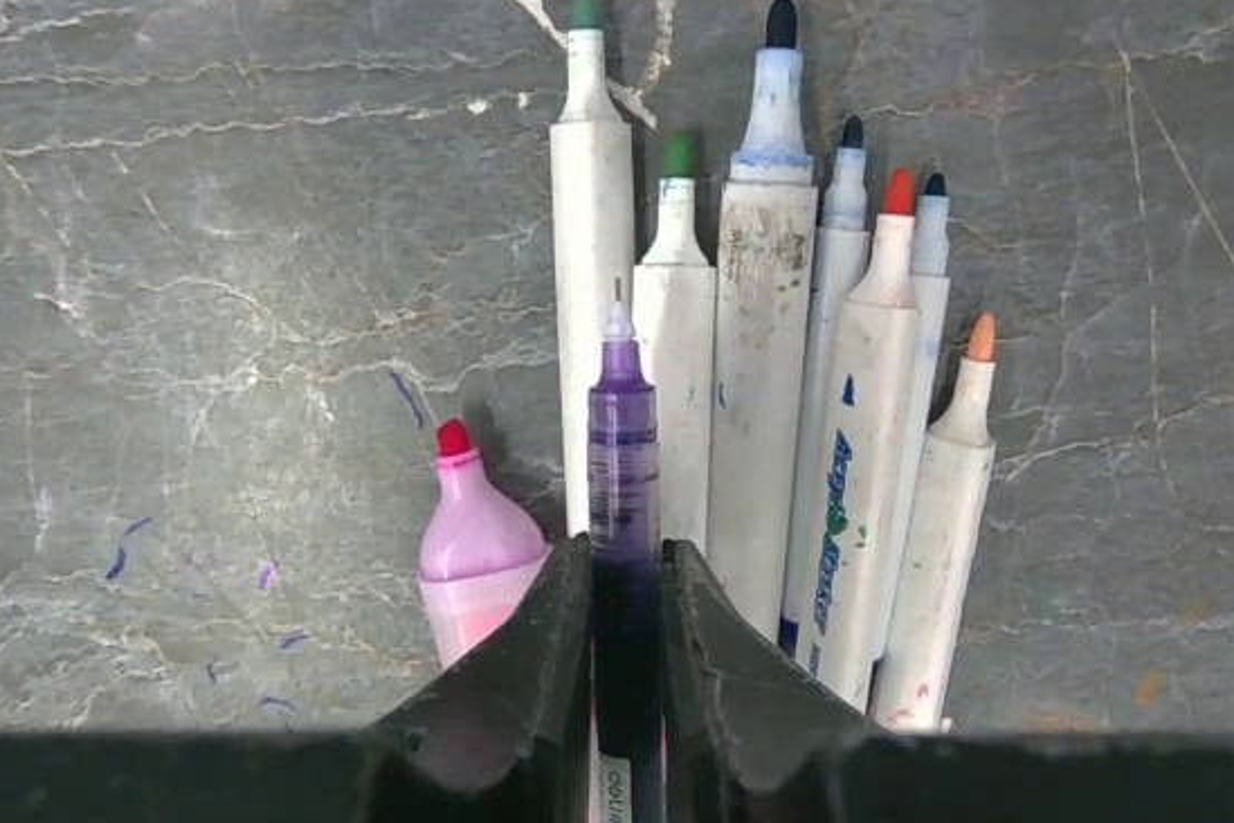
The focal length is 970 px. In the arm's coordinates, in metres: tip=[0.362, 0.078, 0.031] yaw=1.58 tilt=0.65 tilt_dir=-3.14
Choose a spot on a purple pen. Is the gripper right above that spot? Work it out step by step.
Purple pen: at (623, 435)
Spot straight below the gripper: (631, 513)
Offset right in the image: about -0.001 m
Offset up in the image: about 0.025 m
Image right, in the arm's axes = (cos(yaw), sin(yaw)) = (cos(1.58), sin(1.58)) = (-0.009, 1.000)
Image up, in the arm's axes = (-sin(yaw), cos(yaw)) = (-1.000, -0.009)
Move = offset right * image right + offset up * image up = -0.001 * (-0.009, 1.000) + 0.025 * (-1.000, -0.009) = (-0.025, -0.001) m
New position = tip + move = (0.362, 0.078) + (-0.025, -0.001) = (0.337, 0.077) m
Distance to move = sqrt((-0.025)^2 + (-0.001)^2) = 0.025 m
Lined up (within 0.02 m)? 0.025 >= 0.02, so no
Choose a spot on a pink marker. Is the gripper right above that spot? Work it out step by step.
Pink marker: at (475, 547)
Spot straight below the gripper: (631, 513)
Offset right in the image: about -0.026 m
Offset up in the image: about -0.002 m
Image right, in the arm's axes = (cos(yaw), sin(yaw)) = (cos(1.58), sin(1.58)) = (-0.009, 1.000)
Image up, in the arm's axes = (-sin(yaw), cos(yaw)) = (-1.000, -0.009)
Move = offset right * image right + offset up * image up = -0.026 * (-0.009, 1.000) + (-0.002) * (-1.000, -0.009) = (0.002, -0.026) m
New position = tip + move = (0.362, 0.078) + (0.002, -0.026) = (0.364, 0.052) m
Distance to move = sqrt(0.002^2 + (-0.026)^2) = 0.026 m
Lined up (within 0.02 m)? 0.026 >= 0.02, so no
